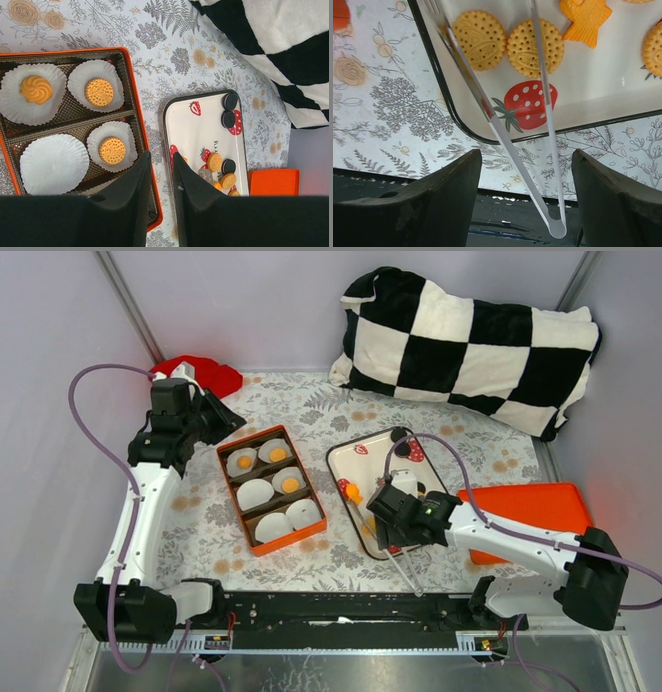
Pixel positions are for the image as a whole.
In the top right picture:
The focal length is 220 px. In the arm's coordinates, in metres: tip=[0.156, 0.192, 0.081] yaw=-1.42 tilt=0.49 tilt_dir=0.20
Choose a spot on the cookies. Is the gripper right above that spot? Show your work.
Cookies: pixel (479, 38)
Spot straight below the gripper: (528, 116)
Offset right in the image ≈ -0.040 m
Offset up in the image ≈ 0.071 m
Image right, in the arm's axes = (cos(yaw), sin(yaw)) = (cos(-1.42), sin(-1.42)) = (0.150, -0.989)
Image up, in the arm's axes = (-sin(yaw), cos(yaw)) = (0.989, 0.150)
Move = offset right × image right + offset up × image up = -0.040 × (0.150, -0.989) + 0.071 × (0.989, 0.150) = (0.064, 0.050) m
New position = tip + move = (0.156, 0.192) + (0.064, 0.050) = (0.220, 0.242) m
Length of the move = √(0.064² + 0.050²) = 0.081 m
Lined up (within 0.02 m)? 0.081 ≥ 0.02, so no
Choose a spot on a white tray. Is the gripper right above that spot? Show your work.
White tray: pixel (615, 82)
Spot straight below the gripper: (528, 116)
Offset right in the image ≈ 0.082 m
Offset up in the image ≈ 0.032 m
Image right, in the arm's axes = (cos(yaw), sin(yaw)) = (cos(-1.42), sin(-1.42)) = (0.150, -0.989)
Image up, in the arm's axes = (-sin(yaw), cos(yaw)) = (0.989, 0.150)
Move = offset right × image right + offset up × image up = 0.082 × (0.150, -0.989) + 0.032 × (0.989, 0.150) = (0.044, -0.076) m
New position = tip + move = (0.156, 0.192) + (0.044, -0.076) = (0.200, 0.116) m
Length of the move = √(0.044² + (-0.076)²) = 0.088 m
Lined up (within 0.02 m)? 0.088 ≥ 0.02, so no
